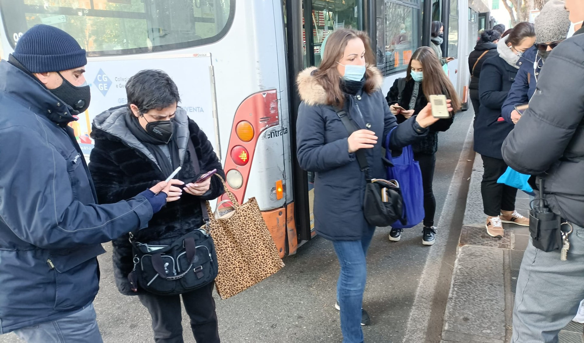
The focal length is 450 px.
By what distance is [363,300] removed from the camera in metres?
3.22

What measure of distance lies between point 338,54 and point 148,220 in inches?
50.6

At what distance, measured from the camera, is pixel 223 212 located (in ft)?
7.59

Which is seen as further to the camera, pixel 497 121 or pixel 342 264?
pixel 497 121

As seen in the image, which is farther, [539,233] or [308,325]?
[308,325]

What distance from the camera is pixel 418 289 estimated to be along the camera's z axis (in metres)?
3.32

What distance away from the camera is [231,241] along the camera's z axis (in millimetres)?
2180

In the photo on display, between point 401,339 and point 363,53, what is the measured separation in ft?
5.63

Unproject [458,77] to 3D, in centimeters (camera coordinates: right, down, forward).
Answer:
(345, -194, 925)

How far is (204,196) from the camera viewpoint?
6.72 ft

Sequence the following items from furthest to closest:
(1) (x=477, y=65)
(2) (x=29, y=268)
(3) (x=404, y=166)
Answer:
(1) (x=477, y=65)
(3) (x=404, y=166)
(2) (x=29, y=268)

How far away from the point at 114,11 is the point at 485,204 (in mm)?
3436

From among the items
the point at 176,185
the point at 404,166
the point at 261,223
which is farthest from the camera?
the point at 404,166

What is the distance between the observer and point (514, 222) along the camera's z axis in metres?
4.23

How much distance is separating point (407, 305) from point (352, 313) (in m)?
0.86

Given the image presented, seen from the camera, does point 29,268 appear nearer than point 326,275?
Yes

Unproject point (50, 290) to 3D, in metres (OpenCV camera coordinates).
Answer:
(-0.82, 0.41, 1.52)

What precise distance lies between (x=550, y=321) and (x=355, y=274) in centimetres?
93

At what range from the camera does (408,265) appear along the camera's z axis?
12.2 ft

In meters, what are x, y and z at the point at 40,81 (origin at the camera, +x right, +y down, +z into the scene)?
(-0.85, -0.30, 1.52)

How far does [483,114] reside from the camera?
3.73m

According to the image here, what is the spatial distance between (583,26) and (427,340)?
1.93m

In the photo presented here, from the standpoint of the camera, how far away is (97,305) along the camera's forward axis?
129 inches
